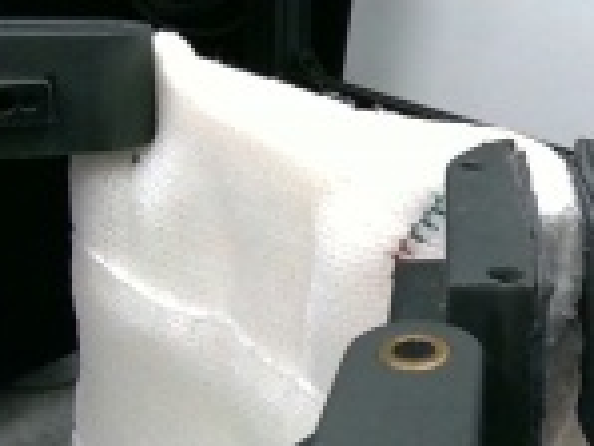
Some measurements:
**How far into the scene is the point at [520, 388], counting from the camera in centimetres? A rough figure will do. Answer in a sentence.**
I'd estimate 8 cm.

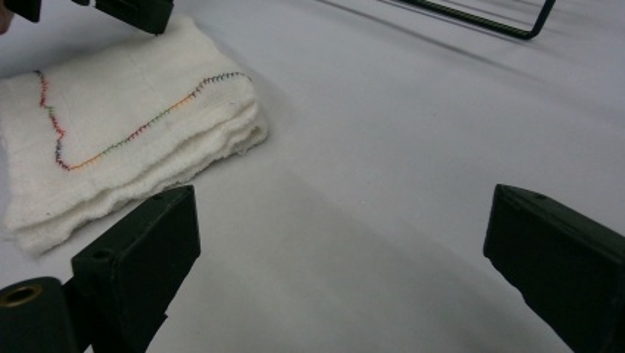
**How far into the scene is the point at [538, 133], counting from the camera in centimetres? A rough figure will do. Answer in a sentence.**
I'd estimate 15 cm.

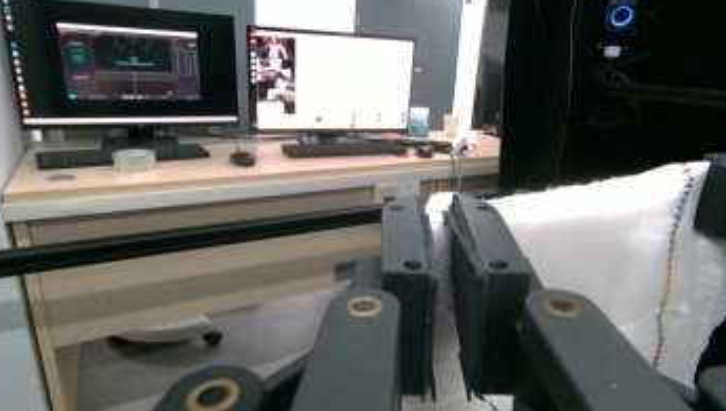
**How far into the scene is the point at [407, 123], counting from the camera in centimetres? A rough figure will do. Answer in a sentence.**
I'd estimate 181 cm.

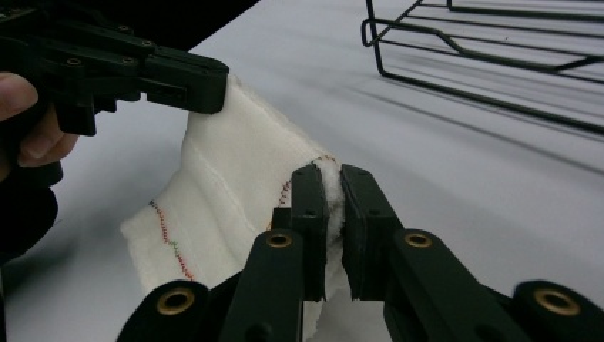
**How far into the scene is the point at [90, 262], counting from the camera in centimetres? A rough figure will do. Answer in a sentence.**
I'd estimate 23 cm.

